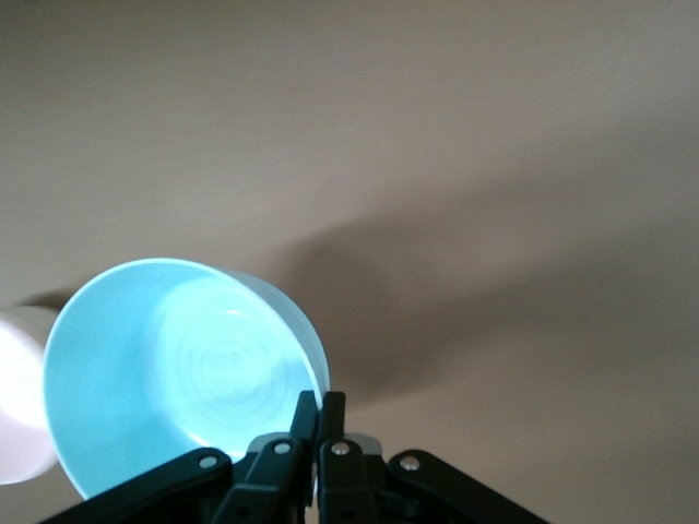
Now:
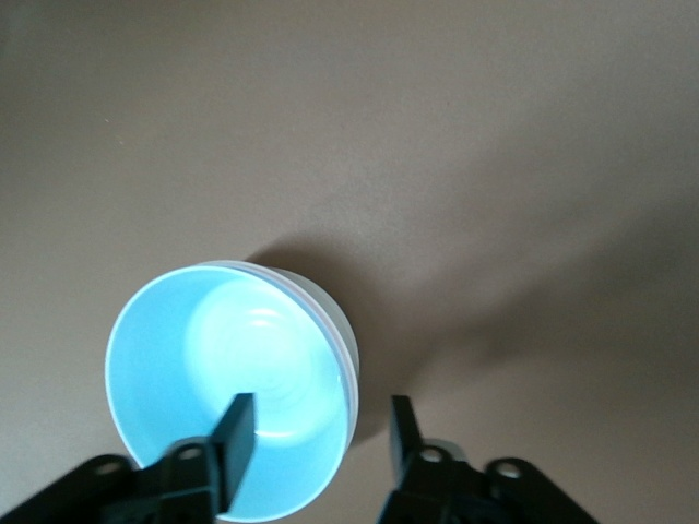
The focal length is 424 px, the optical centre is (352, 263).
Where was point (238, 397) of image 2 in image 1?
on the gripper
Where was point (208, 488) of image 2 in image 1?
on the gripper
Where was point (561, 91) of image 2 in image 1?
[262, 262]
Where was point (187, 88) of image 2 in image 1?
[1, 154]
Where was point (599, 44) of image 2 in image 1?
[289, 242]
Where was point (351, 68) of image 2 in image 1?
[131, 192]
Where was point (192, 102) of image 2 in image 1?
[4, 166]
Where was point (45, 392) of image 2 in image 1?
out of view
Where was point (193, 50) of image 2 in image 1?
[12, 127]
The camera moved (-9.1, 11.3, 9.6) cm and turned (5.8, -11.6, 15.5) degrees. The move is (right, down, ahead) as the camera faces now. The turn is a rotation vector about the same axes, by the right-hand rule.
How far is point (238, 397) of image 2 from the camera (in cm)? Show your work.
Same point in image 1: it moves with the camera, so can't triangulate
Estimated depth ≈ 14.9 cm
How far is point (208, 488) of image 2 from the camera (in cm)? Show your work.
Same point in image 1: it moves with the camera, so can't triangulate
Estimated depth ≈ 9.8 cm
